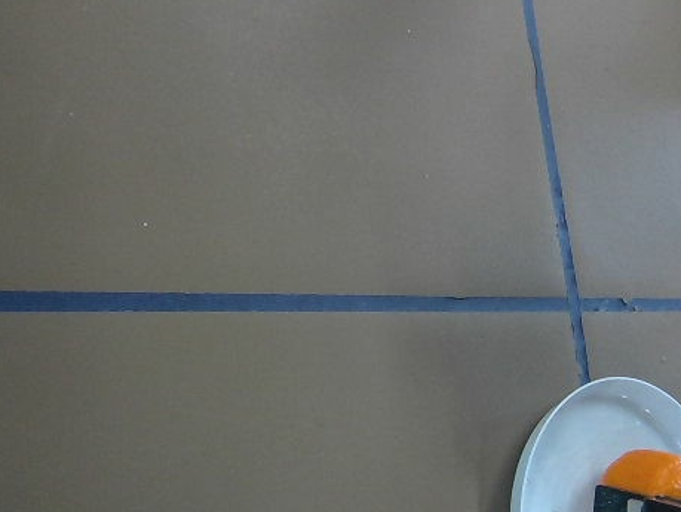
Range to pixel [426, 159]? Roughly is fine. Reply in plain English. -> Around 450 millimetres.
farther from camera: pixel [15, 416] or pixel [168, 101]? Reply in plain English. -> Probably pixel [168, 101].
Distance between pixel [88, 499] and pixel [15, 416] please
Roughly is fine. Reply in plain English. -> The distance is about 50 millimetres.
